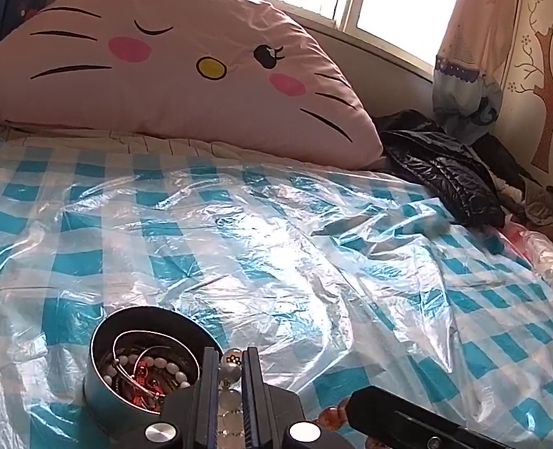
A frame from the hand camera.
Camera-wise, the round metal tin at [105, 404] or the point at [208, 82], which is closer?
The round metal tin at [105, 404].
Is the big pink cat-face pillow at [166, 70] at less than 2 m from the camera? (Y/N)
Y.
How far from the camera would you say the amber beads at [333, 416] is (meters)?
Roughly 0.147 m.
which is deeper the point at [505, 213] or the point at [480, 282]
The point at [505, 213].
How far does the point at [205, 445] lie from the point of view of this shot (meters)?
Roughly 0.070 m.
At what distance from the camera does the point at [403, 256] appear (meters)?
Roughly 0.605 m.
